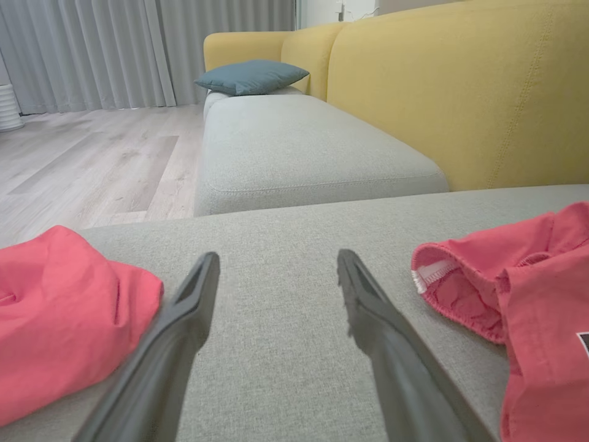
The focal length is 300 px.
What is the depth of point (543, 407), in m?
0.155
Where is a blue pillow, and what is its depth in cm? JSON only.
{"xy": [250, 75], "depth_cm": 155.9}
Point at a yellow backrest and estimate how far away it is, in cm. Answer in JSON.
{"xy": [485, 92], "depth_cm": 59.7}
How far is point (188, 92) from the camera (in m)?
3.413
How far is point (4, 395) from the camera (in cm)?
17.3
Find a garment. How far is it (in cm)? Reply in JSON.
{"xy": [559, 289], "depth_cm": 17.7}
